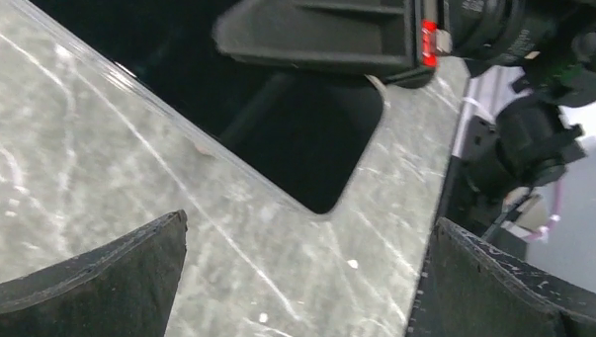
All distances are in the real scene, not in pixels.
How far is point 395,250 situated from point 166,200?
239mm

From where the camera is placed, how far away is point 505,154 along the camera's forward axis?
1.509ft

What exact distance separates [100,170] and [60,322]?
0.348m

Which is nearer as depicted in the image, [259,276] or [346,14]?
[346,14]

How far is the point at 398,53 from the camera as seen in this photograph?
0.586 ft

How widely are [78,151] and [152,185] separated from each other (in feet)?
0.238

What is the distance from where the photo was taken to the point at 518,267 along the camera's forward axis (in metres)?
0.095

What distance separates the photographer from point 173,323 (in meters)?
0.358

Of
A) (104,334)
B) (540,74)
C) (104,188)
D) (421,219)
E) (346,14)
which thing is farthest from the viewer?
(421,219)

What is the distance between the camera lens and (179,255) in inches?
5.67

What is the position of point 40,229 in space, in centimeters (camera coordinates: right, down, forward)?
(-21.3, 5.1, 36.3)

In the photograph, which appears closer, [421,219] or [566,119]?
[566,119]

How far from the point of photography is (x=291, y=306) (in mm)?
392

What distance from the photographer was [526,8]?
22.5 centimetres

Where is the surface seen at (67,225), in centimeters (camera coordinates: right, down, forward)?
(-19.4, 4.9, 37.1)

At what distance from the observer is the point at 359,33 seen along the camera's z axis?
0.593 ft

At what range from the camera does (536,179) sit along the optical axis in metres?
0.422

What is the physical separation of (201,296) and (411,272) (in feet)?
0.710

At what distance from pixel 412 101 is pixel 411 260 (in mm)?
224

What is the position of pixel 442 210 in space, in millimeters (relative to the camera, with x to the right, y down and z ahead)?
(171, 49, 494)

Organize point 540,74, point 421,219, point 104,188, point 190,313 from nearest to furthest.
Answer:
point 540,74 → point 190,313 → point 104,188 → point 421,219

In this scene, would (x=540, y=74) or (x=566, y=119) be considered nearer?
(x=540, y=74)

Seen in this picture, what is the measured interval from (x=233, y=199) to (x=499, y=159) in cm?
29.9
